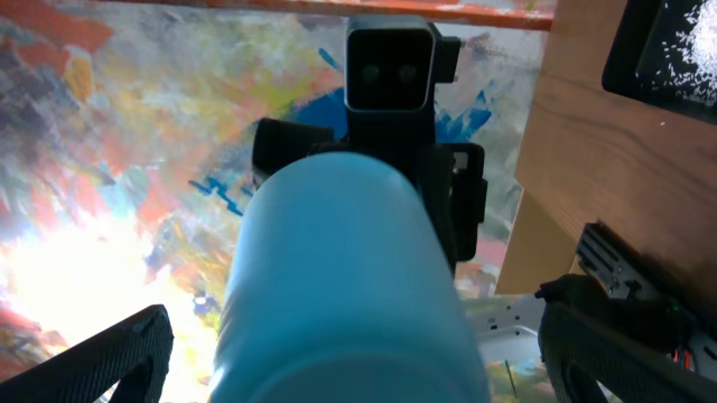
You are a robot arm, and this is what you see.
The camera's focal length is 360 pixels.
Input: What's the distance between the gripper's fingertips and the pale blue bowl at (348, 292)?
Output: 3.5 cm
